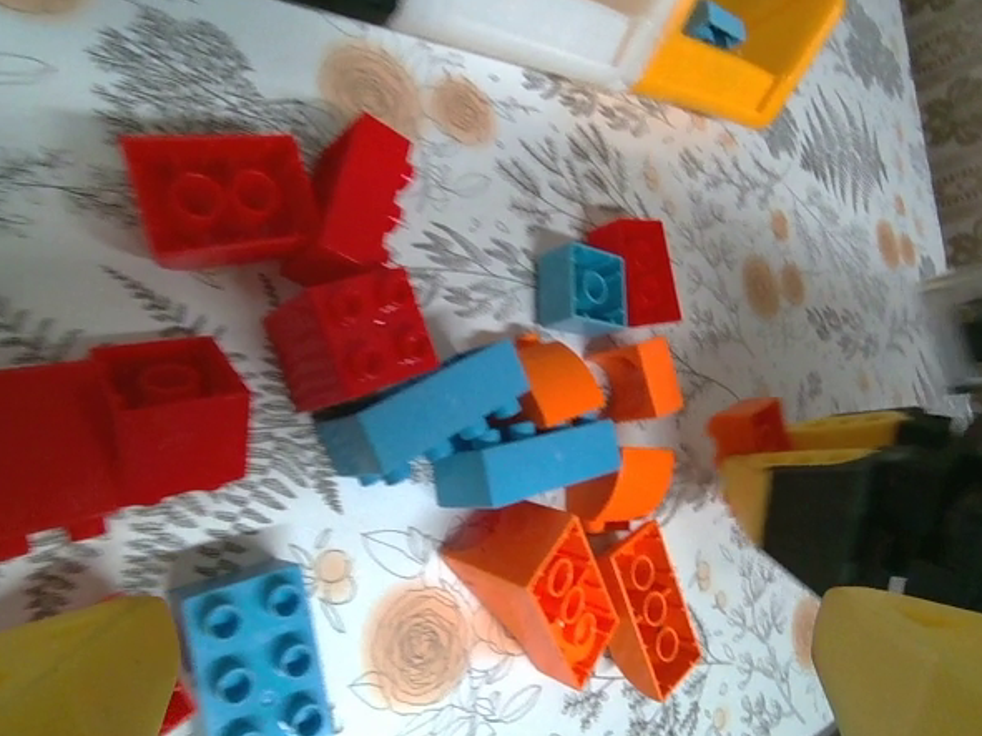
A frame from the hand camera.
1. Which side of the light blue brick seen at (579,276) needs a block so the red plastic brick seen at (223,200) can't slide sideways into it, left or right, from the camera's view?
Left
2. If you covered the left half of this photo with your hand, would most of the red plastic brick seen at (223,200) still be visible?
No
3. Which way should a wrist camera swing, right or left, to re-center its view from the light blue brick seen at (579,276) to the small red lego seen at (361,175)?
Left
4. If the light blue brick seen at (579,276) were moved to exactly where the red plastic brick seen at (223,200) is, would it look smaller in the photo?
No
